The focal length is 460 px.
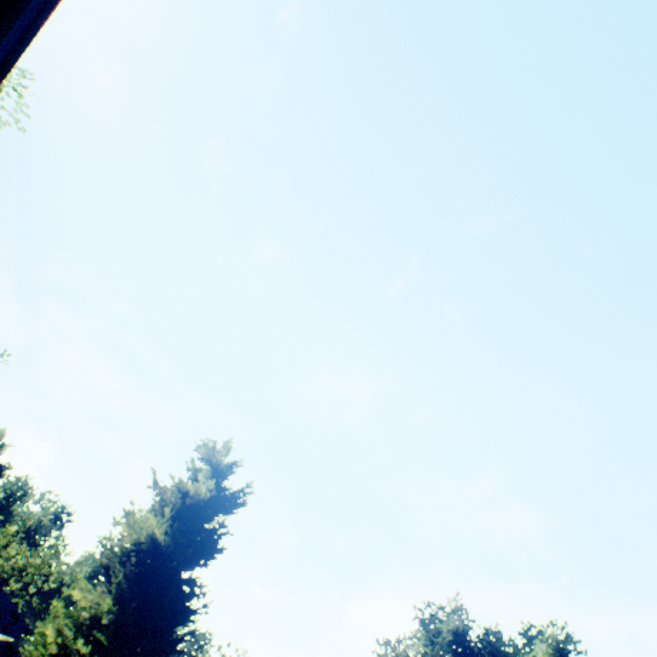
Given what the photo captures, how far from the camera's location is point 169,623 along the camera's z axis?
16.3 metres

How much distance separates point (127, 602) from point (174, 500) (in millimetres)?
4275

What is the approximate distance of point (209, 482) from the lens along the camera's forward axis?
19.6 meters

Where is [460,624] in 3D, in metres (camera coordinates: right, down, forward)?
(11.69, 26.29, 37.44)

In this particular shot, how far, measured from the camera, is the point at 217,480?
70.0 feet

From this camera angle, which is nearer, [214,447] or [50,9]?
[50,9]

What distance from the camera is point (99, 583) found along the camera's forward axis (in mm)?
18778

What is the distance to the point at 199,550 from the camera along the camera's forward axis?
1907 centimetres

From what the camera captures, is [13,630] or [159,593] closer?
[159,593]

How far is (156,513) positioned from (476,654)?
31.8 m

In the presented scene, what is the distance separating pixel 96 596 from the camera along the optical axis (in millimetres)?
17357

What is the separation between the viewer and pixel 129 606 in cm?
1624

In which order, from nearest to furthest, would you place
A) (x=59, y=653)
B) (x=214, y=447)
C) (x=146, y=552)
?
(x=59, y=653) → (x=146, y=552) → (x=214, y=447)

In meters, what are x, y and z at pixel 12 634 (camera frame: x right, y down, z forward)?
(-27.54, 26.87, 38.23)

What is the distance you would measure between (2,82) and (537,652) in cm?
4433

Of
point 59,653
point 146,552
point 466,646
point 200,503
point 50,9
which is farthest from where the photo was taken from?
point 466,646

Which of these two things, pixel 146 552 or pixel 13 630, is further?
pixel 13 630

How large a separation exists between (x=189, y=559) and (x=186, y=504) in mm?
2398

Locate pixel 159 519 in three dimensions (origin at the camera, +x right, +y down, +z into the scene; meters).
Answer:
(-7.02, 8.02, 18.53)

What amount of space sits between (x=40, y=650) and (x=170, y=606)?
477 centimetres

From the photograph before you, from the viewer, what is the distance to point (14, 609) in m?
38.5

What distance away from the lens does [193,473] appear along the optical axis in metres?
21.3

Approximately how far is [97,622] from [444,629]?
3213 centimetres
